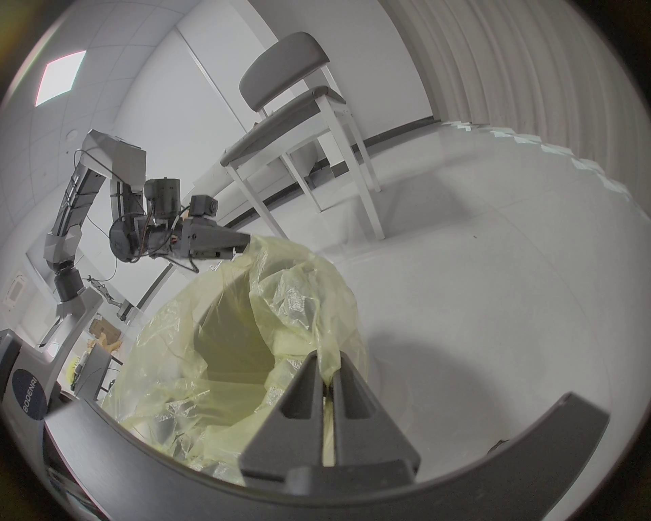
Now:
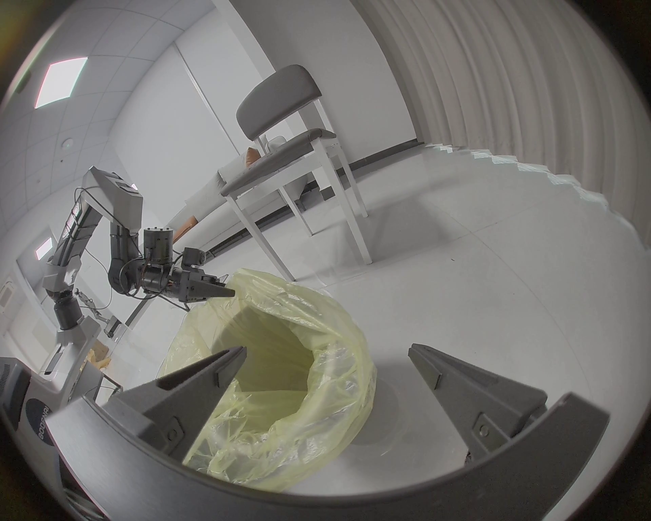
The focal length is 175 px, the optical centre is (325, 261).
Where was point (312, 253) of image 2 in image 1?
[321, 229]
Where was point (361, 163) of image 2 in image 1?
[375, 140]
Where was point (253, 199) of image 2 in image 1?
[255, 170]
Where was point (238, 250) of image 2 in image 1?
[245, 228]
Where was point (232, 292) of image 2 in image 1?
moved
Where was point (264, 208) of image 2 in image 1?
[272, 186]
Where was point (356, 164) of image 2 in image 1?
[370, 141]
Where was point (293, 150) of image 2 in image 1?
[296, 109]
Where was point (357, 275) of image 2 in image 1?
[368, 251]
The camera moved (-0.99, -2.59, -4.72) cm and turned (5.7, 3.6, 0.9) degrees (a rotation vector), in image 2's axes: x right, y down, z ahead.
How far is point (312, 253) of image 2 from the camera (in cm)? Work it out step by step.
In image 1: (321, 229)
Lens distortion: small
With the camera's turn undone = (321, 229) rotated by (-5.7, -3.6, -0.9) degrees = (310, 247)
Disparity in y = 247 - 253 = -6 px, too small to triangulate
Depth by eye: about 84.0 cm
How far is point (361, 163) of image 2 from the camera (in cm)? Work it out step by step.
In image 1: (375, 140)
Lens distortion: too large to triangulate
Depth by eye: about 190.2 cm
